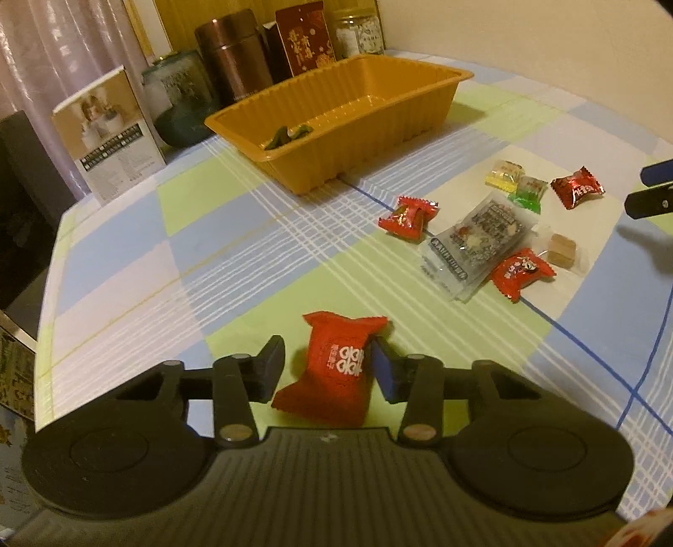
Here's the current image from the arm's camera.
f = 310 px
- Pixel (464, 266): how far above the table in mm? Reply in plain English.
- It's 15 millimeters up.
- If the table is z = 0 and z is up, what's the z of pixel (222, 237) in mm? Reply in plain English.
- Its height is 0 millimeters.
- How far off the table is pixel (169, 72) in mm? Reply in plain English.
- It's 134 millimeters up.
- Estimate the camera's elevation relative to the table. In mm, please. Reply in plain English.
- The camera is at 163 millimeters.
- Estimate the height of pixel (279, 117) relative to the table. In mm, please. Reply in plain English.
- It's 22 millimeters up.
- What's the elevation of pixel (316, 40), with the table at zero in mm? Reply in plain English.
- It's 89 millimeters up.
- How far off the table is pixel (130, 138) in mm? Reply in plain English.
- Its height is 73 millimeters.
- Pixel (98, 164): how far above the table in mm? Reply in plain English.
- Its height is 66 millimeters.
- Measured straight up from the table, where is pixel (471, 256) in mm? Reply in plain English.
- It's 18 millimeters up.
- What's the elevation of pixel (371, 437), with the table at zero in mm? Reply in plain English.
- It's 94 millimeters up.
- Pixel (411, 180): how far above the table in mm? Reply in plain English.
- It's 0 millimeters up.
